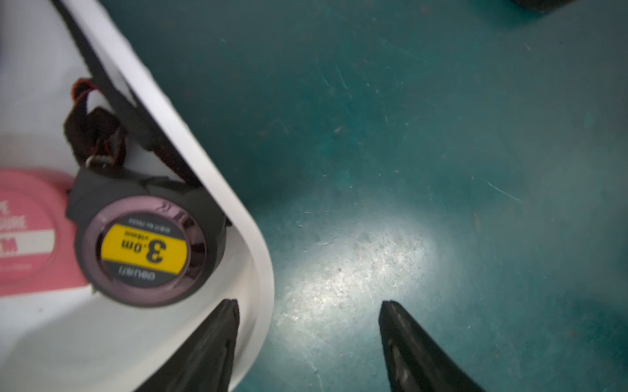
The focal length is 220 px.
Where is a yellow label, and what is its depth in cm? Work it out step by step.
Pixel: (134, 247)
Edges: (141, 266), (148, 231)
Apparent size = sqrt((148 - 141)^2 + (266 - 231)^2) = 36 px
Physical size: about 1.5 cm
Depth = focal length * physical size / apparent size = 220 * 1.5 / 36 = 9.2 cm
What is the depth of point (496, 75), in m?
0.170
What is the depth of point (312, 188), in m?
0.148
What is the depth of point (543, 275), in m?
0.206
